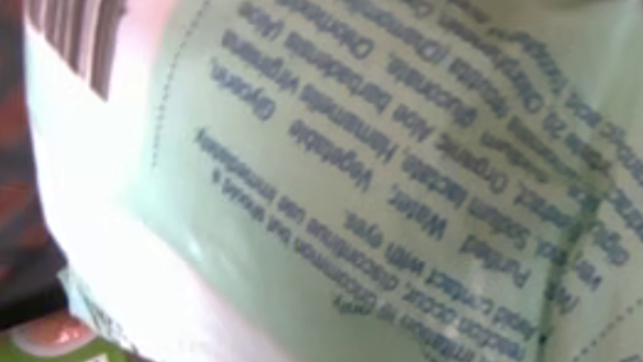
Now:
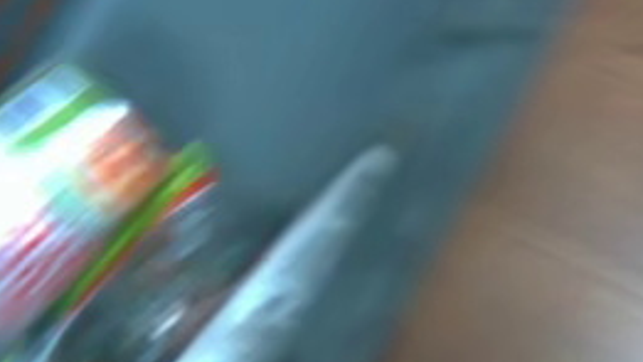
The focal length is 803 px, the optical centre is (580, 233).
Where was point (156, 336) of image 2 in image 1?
out of view
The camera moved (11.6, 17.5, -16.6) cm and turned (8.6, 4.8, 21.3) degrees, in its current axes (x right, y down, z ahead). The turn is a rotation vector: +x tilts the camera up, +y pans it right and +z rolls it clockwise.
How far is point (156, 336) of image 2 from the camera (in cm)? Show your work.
Match in image 1: out of view, so can't triangulate
Depth by eye ≈ 36.2 cm
